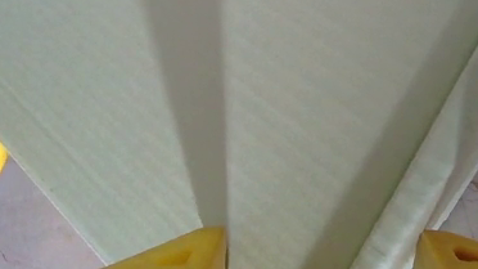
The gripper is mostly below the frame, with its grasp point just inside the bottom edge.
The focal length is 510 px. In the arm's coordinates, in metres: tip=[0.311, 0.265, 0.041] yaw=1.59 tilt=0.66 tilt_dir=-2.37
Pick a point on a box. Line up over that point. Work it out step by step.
Box: at (231, 17)
Where the gripper would land: (323, 260)
Error right in the image ≈ -0.009 m
Error up in the image ≈ 0.044 m
Image right, in the arm's axes = (cos(yaw), sin(yaw)) = (cos(1.59), sin(1.59)) = (-0.019, 1.000)
Image up, in the arm's axes = (-sin(yaw), cos(yaw)) = (-1.000, -0.019)
Move = error right × image right + error up × image up = -0.009 × (-0.019, 1.000) + 0.044 × (-1.000, -0.019) = (-0.044, -0.010) m
New position = tip + move = (0.311, 0.265) + (-0.044, -0.010) = (0.267, 0.255) m
Length of the move = √((-0.044)² + (-0.010)²) = 0.045 m
Lined up before the move (within 0.02 m)? 0.045 ≥ 0.02, so no
